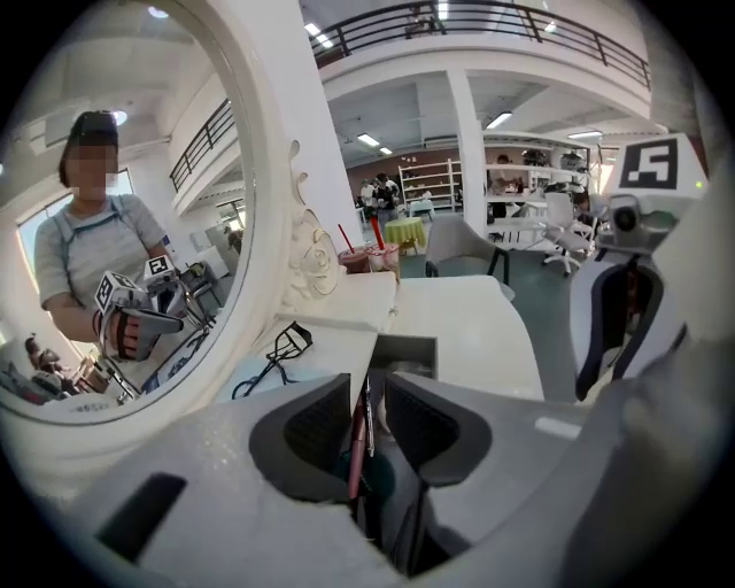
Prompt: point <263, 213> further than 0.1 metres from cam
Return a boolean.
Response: True

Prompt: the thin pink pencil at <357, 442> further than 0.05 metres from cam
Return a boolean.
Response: True

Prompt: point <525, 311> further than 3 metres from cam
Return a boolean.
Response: False

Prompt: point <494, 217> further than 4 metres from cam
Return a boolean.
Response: False

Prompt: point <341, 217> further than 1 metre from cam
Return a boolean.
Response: False

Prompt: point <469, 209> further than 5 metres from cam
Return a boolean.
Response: False

